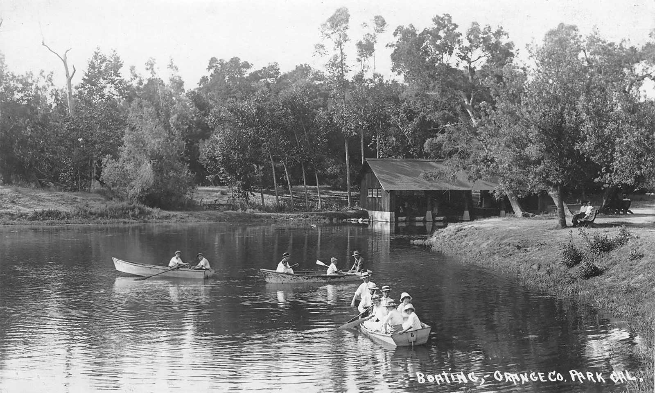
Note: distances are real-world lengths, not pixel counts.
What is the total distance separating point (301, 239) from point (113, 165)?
1100 inches

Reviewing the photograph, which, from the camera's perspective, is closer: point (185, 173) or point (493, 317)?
point (493, 317)

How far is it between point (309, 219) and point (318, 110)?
15.2 m

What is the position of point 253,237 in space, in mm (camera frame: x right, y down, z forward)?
(-5921, 3297, 48750)

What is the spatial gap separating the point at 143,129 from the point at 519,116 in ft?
140

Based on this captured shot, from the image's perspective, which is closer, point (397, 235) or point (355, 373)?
point (355, 373)

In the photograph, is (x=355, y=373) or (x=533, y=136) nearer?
(x=355, y=373)

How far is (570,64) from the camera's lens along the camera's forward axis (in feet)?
120

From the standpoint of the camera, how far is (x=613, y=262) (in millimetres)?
25547

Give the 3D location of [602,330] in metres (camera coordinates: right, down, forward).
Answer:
(8.52, 4.14, 18.83)

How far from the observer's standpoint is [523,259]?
102 feet

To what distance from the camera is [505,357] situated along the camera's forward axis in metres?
16.3

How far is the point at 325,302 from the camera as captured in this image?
79.5 ft

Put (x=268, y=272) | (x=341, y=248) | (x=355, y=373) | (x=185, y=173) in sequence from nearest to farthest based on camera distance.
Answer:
(x=355, y=373) < (x=268, y=272) < (x=341, y=248) < (x=185, y=173)

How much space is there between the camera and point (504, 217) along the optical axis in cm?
4831

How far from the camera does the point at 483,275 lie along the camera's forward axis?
2953cm

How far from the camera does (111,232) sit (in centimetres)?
5078

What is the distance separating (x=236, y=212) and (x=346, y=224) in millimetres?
12674

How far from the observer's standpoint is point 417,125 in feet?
201

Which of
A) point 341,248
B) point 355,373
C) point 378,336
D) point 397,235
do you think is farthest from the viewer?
point 397,235

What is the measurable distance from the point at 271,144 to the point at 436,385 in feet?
193

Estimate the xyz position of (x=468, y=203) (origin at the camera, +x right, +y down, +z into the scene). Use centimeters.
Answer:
(1481, 71, 6391)

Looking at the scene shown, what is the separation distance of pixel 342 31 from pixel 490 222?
123 ft
